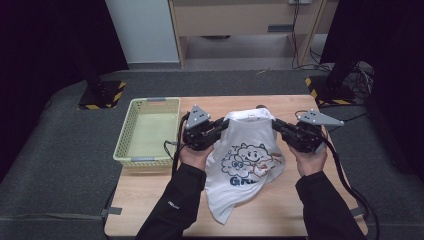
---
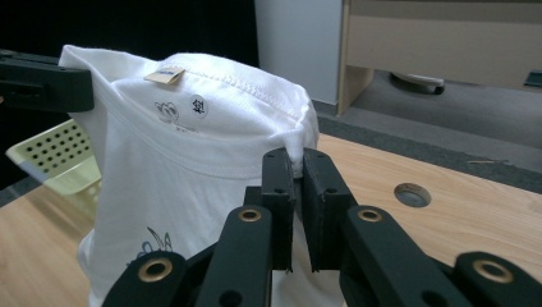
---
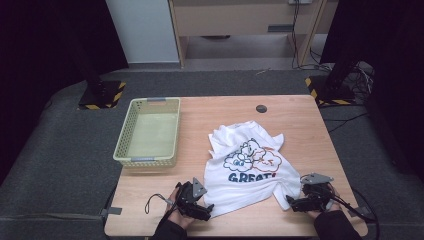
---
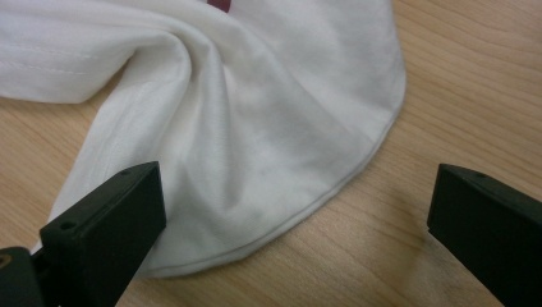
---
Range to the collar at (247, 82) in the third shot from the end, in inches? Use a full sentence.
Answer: The estimated depth of the collar at (247, 82) in the third shot from the end from the camera is 4.2 inches.
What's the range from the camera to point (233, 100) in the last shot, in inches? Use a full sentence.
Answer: The depth of point (233, 100) in the last shot is 4.2 inches.
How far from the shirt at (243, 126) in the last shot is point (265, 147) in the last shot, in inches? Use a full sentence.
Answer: The 3D distance between point (265, 147) in the last shot and the shirt at (243, 126) in the last shot comes to 0.5 inches.
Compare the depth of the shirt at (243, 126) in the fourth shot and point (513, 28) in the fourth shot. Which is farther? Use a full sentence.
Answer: Comparing how far the shirt at (243, 126) in the fourth shot and point (513, 28) in the fourth shot are from the camera, the farther is point (513, 28) in the fourth shot.
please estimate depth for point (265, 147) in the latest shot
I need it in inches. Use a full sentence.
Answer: Looking through the camera, point (265, 147) in the latest shot is about 4.3 inches away.
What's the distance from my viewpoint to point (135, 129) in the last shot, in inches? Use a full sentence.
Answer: From where the picture was taken, point (135, 129) in the last shot is about 3.6 inches away.
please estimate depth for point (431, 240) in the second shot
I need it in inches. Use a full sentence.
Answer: Point (431, 240) in the second shot is at a depth of 13.5 inches.
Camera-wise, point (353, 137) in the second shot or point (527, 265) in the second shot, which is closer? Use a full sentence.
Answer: Comparing how far point (353, 137) in the second shot and point (527, 265) in the second shot are from the camera, the nearer is point (527, 265) in the second shot.
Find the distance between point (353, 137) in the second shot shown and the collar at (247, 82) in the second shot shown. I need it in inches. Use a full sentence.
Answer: A straight line from point (353, 137) in the second shot shown to the collar at (247, 82) in the second shot shown would be 57.2 inches long.
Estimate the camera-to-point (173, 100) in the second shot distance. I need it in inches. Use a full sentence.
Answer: Point (173, 100) in the second shot lies at roughly 4.9 inches from the camera.
